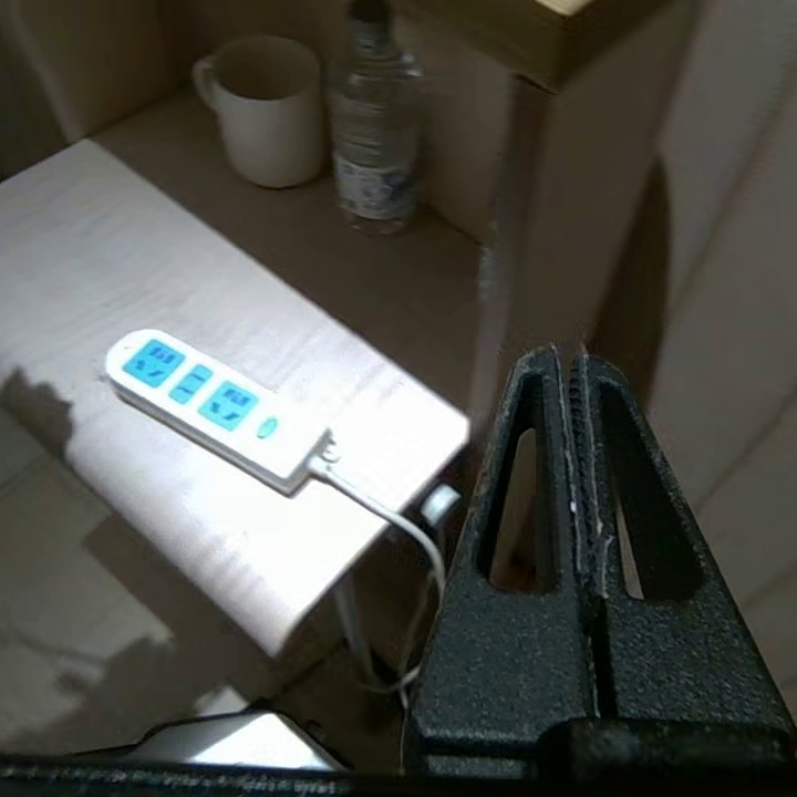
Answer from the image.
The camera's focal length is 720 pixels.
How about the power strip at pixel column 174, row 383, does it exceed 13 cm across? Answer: nope
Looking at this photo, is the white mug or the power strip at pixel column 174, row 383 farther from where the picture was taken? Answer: the white mug
